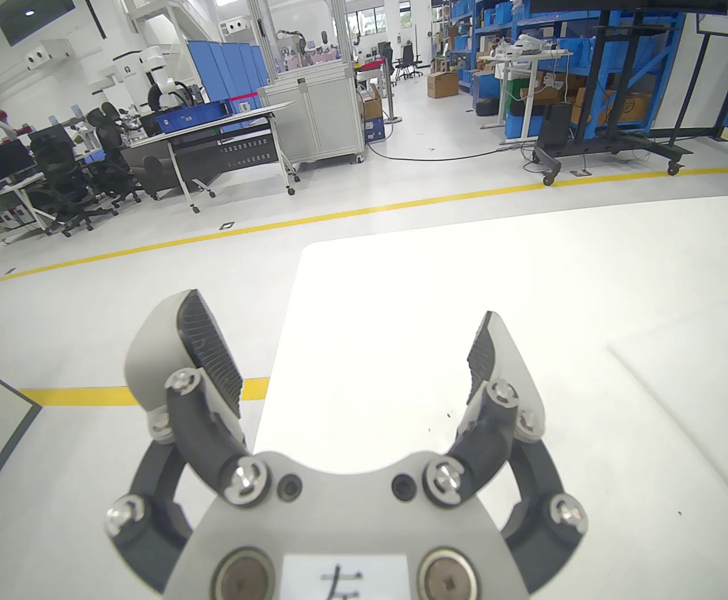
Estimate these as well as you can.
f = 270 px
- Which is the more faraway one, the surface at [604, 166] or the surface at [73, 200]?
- The surface at [73, 200]
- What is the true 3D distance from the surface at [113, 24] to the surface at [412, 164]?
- 6.22 m
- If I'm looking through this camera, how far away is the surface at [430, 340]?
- 0.35 m
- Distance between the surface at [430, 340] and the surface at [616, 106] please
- 2.90 m
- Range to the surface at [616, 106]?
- 1.88 m
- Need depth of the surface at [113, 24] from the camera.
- 4.17 m
